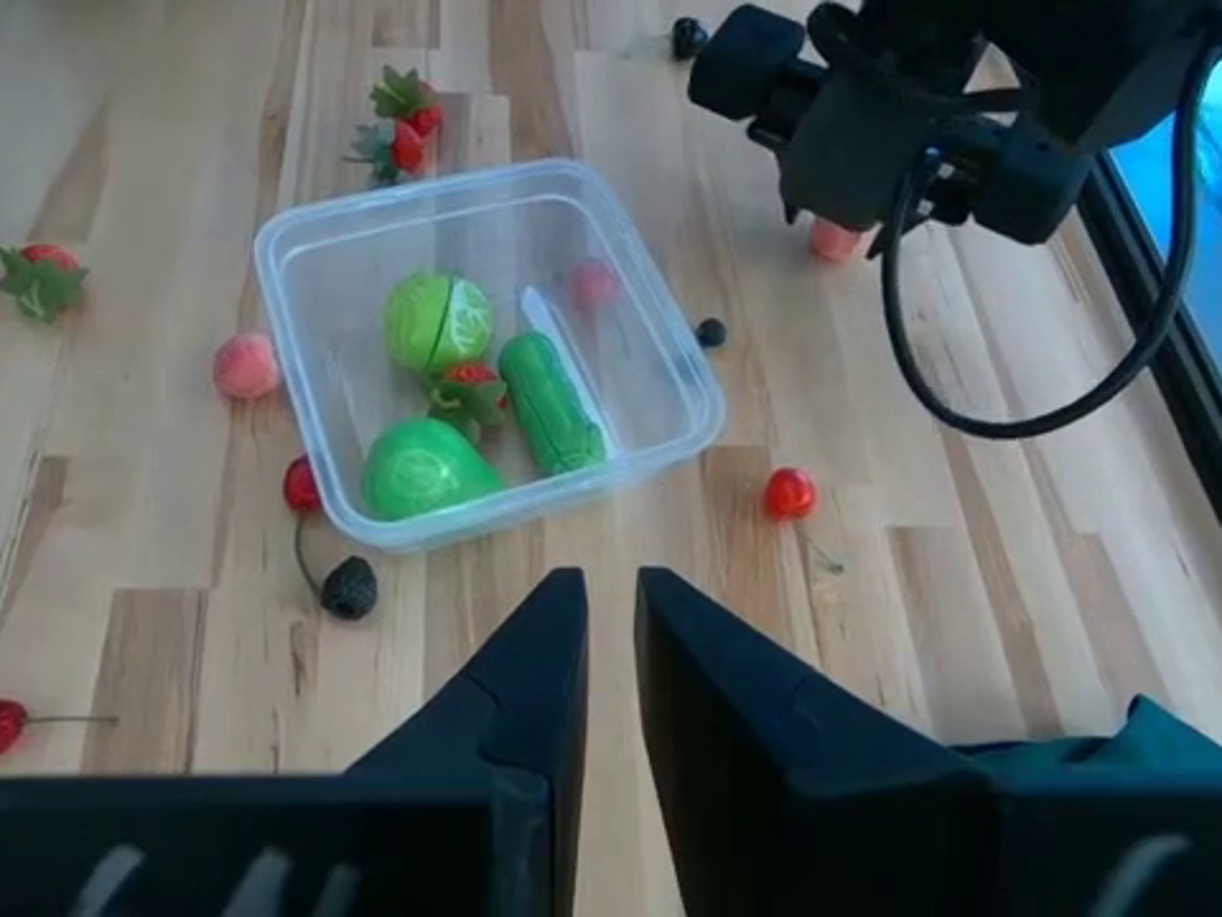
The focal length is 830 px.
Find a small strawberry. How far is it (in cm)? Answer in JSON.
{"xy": [467, 390], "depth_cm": 39.3}
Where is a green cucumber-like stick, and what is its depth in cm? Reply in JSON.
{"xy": [548, 403], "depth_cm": 38.6}
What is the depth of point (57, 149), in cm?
45.6
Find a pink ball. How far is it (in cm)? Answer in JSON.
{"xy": [245, 365], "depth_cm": 39.3}
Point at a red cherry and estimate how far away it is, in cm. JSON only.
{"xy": [790, 492], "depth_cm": 39.1}
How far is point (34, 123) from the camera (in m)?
0.46
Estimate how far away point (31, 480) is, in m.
0.37
